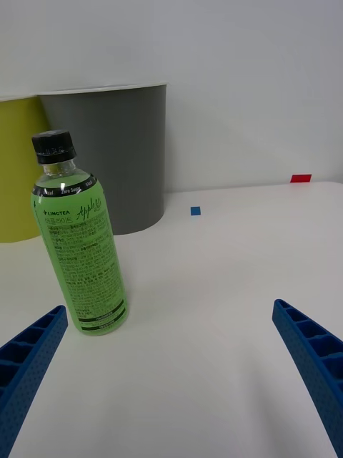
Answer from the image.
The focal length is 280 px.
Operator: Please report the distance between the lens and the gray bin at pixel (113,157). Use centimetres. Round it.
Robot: 41 cm.
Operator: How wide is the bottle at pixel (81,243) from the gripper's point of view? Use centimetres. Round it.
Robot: 6 cm.
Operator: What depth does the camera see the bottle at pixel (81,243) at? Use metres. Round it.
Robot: 0.24 m.
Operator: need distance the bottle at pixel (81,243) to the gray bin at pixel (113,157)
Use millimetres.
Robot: 208 mm.
